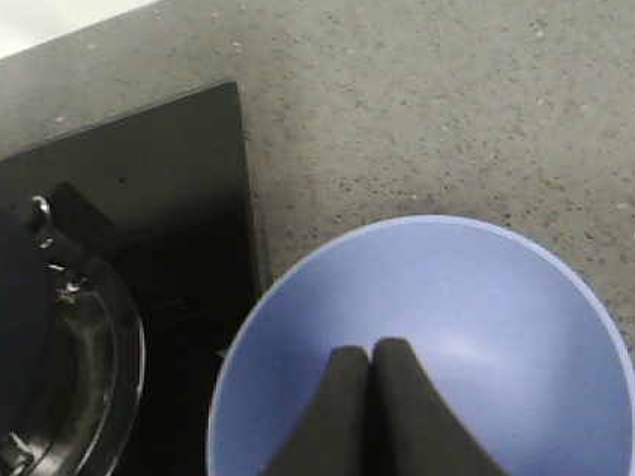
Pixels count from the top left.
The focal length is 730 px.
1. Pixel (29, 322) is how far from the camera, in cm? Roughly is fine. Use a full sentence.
From where the picture was taken, pixel (29, 322) is about 31 centimetres away.
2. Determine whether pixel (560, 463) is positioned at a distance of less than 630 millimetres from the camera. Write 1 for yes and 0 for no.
1
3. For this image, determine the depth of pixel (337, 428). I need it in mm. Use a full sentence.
Relative to the camera, pixel (337, 428) sits at a depth of 88 millimetres.
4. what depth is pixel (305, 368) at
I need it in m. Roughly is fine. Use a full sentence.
Pixel (305, 368) has a depth from the camera of 0.31 metres.
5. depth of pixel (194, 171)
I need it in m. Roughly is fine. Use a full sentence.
The distance between the lens and pixel (194, 171) is 0.44 metres.
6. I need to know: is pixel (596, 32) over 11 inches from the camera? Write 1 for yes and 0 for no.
1
